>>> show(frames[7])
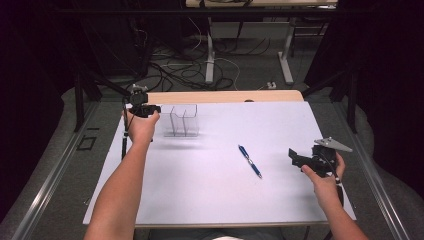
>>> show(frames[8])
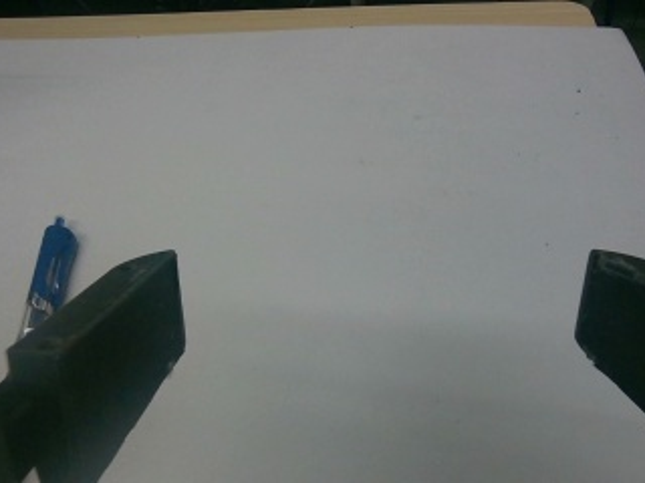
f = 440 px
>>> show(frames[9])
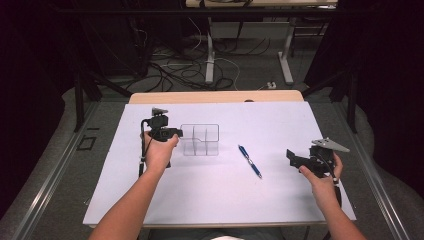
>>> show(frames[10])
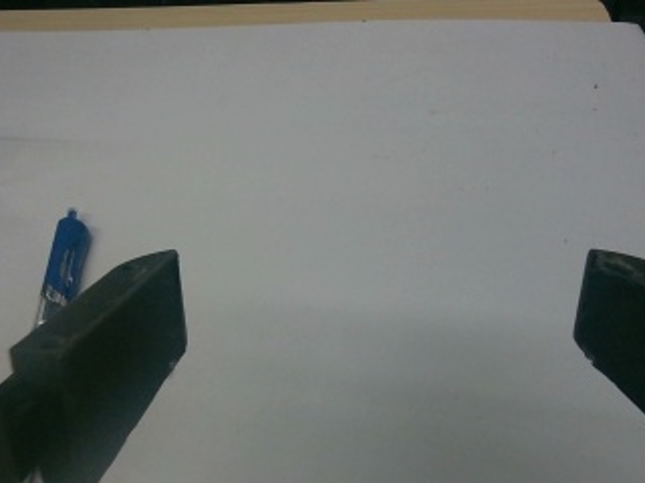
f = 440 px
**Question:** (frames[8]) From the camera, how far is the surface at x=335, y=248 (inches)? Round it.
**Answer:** 8 inches

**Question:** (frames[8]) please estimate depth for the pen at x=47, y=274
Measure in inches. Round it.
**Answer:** 9 inches

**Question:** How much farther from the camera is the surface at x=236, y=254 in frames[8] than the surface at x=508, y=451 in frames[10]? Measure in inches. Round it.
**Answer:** 3 inches

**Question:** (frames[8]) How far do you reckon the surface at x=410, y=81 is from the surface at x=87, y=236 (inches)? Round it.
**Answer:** 9 inches

